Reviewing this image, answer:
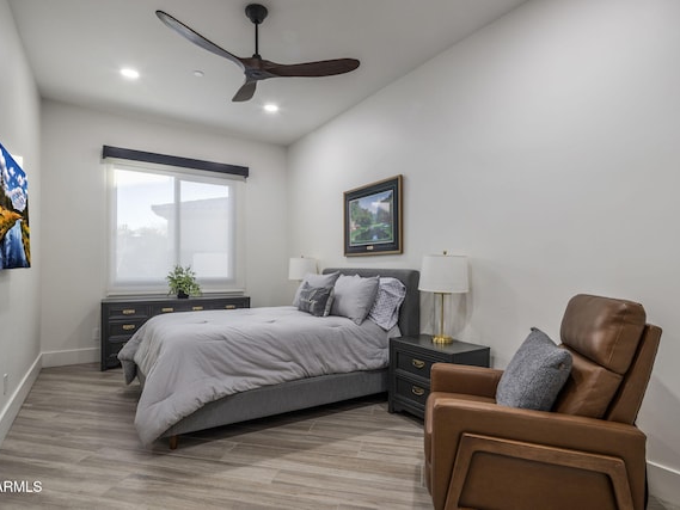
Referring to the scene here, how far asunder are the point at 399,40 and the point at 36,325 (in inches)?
173

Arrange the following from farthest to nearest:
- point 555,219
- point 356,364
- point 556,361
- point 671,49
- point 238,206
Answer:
point 238,206
point 356,364
point 555,219
point 671,49
point 556,361

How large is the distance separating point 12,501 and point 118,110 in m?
4.06

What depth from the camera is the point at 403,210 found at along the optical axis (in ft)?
12.3

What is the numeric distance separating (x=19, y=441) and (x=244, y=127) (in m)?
3.96

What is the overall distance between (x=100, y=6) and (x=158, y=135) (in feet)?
7.72

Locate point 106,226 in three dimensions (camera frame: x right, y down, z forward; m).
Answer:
(-2.75, -0.34, 4.69)

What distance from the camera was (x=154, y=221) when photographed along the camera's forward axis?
5017mm

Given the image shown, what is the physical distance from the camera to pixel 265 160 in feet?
19.1

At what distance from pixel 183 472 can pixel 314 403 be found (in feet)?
3.45

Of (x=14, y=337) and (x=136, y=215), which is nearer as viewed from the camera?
(x=14, y=337)

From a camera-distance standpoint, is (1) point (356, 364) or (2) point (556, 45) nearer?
(2) point (556, 45)

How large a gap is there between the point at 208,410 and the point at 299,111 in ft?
11.0

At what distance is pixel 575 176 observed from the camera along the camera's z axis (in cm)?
242

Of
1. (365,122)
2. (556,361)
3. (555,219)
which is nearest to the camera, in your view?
(556,361)

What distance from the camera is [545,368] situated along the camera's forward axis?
1622mm

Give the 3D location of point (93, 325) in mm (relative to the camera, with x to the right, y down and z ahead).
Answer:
(-2850, 816, 4601)

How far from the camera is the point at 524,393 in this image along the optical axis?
1664 millimetres

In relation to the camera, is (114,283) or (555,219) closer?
(555,219)

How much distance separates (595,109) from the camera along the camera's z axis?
2.33 meters

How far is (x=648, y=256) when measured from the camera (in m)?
2.08

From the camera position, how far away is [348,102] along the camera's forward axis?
14.3 feet

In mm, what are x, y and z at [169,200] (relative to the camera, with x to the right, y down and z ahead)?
(-2204, -709, 5131)
